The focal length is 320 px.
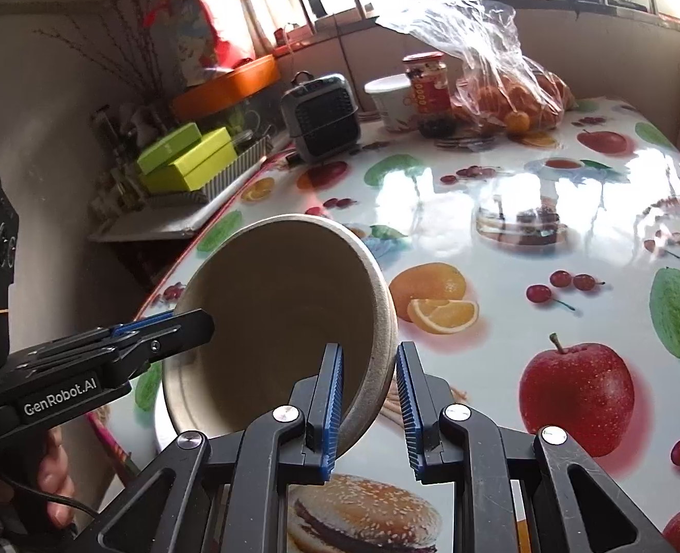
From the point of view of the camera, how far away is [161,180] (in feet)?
2.060

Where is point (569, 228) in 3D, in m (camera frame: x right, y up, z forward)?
(0.212, 0.044, 0.236)

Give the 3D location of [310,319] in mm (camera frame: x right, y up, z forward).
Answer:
(-17, -24, 177)

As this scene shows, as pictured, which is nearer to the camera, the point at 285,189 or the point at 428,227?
the point at 428,227

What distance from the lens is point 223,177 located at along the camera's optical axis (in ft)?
1.966

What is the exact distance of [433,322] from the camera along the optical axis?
22.7cm

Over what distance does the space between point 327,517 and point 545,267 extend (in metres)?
0.243

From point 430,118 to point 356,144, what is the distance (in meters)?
0.143

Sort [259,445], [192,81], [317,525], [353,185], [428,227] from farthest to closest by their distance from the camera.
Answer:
[192,81] > [353,185] > [428,227] > [317,525] > [259,445]

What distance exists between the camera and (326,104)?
447mm

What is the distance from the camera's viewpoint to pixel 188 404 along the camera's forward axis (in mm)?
145

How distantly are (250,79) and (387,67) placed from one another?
0.328 m

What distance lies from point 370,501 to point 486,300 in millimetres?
164

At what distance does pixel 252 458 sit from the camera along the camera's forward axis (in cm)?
6.3

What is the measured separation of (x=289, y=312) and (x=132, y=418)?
24.4 cm

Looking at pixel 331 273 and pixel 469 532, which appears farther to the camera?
pixel 331 273

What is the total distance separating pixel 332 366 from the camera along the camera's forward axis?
10.3 centimetres

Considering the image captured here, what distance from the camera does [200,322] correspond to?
15.6 cm

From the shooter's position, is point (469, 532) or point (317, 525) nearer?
point (469, 532)

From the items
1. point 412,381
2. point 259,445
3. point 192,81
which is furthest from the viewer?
point 192,81

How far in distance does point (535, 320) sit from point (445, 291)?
0.076 m

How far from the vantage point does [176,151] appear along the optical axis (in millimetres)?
563

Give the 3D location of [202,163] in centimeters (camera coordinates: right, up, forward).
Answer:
(-29.2, 23.3, 59.3)
